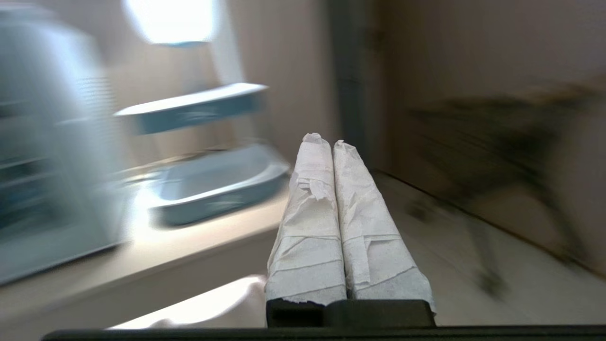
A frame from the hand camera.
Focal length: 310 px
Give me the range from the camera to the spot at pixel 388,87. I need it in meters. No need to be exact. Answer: The depth is 2.37 meters.
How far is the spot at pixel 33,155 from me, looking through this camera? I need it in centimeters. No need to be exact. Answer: The camera is 54 centimeters from the spot at pixel 33,155.
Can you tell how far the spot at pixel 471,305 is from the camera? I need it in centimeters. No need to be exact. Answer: It's 147 centimeters away.
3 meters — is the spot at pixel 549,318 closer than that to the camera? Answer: Yes
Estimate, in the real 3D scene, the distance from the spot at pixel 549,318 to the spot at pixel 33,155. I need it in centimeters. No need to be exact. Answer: The distance is about 193 centimeters.
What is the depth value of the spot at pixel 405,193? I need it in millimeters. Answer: Maybe 2341 millimeters.
